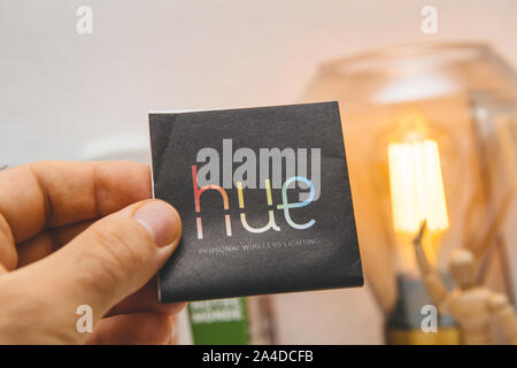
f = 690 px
1. How far does the black square booklet @ (255,201) lie from the point of view of this shot? (in inches)
11.6
2. What's the distance to point (20,207) from the camera position? (in inches)
12.5
3. Could you estimate how far point (105,179) is from the camera? (in inches)
13.4
4. What's the 3D distance the black square booklet @ (255,201) to point (20,207)? (in inches)
4.4
5. distance camera point (230,268)
(in inches)
11.3
6. Work out how far point (490,316) is from the camera's viewpoint. (in inches)
15.4
7. Give me the direct distance from point (105,179) to point (230,268). (in inches)
3.7
